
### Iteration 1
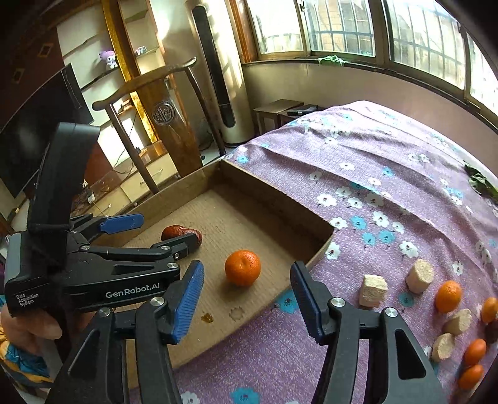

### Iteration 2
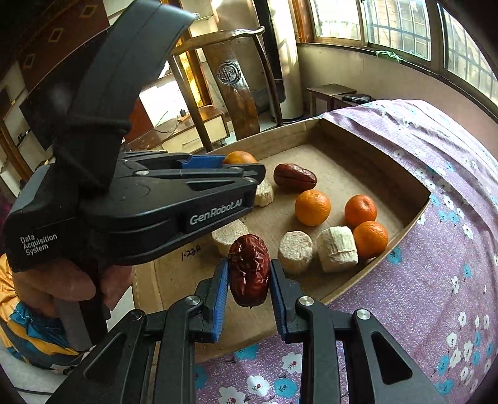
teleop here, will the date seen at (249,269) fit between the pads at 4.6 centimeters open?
yes
